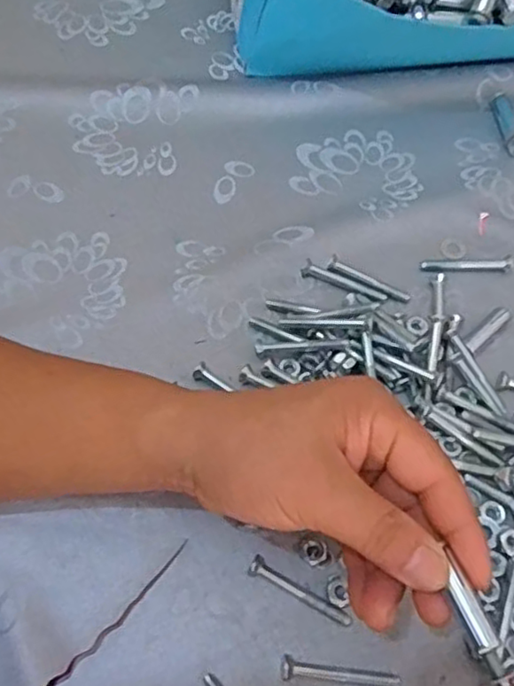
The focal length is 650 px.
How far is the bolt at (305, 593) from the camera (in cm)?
33.1
